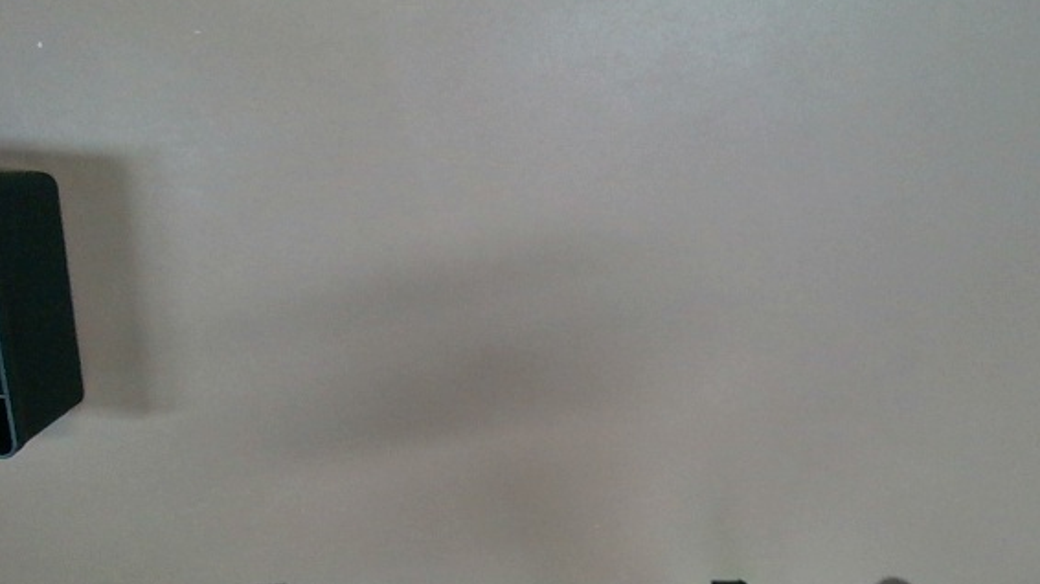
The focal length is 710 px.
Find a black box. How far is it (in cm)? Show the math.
Position in the image: (19, 370)
Opposite edges: (19, 171), (19, 449)
Size in the image = 449 − 171 = 278 px
Actual size ≈ 23.4 cm
Distance = focal length × actual size ÷ size in the image = 710 × 23.4 ÷ 278 = 59.8 cm
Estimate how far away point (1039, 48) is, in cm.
55.8
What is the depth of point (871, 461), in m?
0.67
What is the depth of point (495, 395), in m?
0.67
